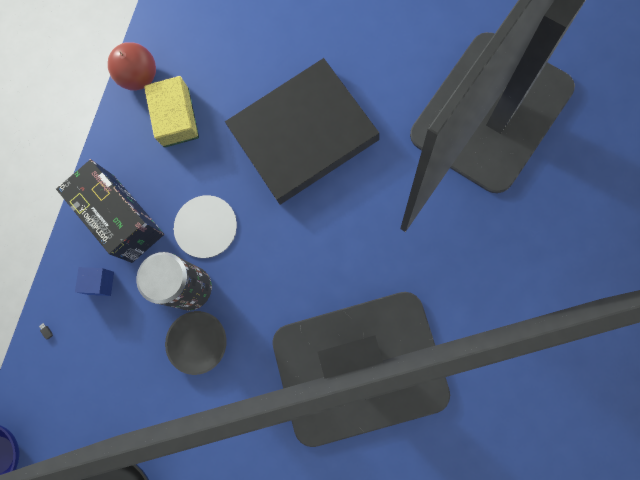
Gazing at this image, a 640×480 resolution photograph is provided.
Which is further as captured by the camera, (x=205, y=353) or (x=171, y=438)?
(x=205, y=353)

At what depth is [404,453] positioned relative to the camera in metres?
0.73

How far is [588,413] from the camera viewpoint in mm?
724

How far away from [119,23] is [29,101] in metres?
0.39

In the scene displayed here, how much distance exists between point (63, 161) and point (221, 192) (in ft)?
3.60

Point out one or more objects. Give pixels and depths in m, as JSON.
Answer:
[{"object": "coaster", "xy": [205, 226], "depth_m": 0.817}, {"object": "can", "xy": [173, 282], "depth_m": 0.682}]

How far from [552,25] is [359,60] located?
35.9 cm

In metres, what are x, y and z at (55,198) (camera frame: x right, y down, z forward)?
(-0.817, -0.128, 1.672)

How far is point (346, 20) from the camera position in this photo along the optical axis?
871 mm

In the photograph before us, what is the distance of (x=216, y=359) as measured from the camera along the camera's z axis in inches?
30.23

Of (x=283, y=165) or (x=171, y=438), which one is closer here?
(x=171, y=438)

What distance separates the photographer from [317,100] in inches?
32.12

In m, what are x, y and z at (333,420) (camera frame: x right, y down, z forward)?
(0.018, 0.247, 0.740)

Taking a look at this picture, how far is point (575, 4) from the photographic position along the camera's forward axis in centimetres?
54.2

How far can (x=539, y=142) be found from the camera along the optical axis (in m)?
0.80

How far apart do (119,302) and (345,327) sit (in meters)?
0.34

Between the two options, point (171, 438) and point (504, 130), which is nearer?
point (171, 438)

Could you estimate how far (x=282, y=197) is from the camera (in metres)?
0.79
